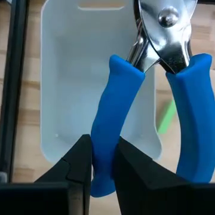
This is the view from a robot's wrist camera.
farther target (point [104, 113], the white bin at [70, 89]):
The white bin at [70, 89].
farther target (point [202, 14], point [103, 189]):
Point [202, 14].
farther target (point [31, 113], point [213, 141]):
Point [31, 113].
